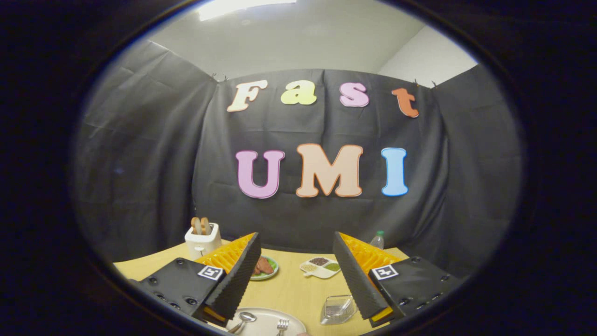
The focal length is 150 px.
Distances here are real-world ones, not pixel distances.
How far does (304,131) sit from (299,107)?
0.193 meters

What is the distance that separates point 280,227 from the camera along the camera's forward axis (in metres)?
0.803

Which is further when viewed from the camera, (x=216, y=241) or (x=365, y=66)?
(x=365, y=66)

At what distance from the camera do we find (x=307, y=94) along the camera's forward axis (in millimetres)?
846

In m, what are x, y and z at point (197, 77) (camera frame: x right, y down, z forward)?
(-0.910, -0.971, 0.818)

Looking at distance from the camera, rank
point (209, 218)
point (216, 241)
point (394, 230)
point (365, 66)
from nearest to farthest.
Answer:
point (216, 241), point (394, 230), point (209, 218), point (365, 66)

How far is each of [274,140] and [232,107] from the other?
46.7 centimetres

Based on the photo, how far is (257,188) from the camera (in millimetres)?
829

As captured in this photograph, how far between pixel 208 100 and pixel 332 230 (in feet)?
4.687

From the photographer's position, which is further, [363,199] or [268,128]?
[268,128]

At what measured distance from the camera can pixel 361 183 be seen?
75.6 cm

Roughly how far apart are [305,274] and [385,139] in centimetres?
87.0

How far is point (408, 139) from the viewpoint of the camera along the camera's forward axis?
72.9 cm

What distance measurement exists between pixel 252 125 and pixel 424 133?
1.103 metres

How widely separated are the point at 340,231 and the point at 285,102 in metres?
0.932

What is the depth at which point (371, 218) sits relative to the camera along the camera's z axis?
2.411 feet

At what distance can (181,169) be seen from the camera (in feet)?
2.624

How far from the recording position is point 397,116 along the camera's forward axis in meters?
0.752

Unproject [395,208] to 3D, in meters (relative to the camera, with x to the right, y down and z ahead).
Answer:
(0.515, 0.220, 0.707)

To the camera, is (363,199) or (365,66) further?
(365,66)

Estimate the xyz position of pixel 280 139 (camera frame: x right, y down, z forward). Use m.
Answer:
(-0.119, -0.222, 0.831)

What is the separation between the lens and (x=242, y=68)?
153.3 centimetres

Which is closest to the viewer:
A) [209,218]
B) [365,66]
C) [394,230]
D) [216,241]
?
[216,241]
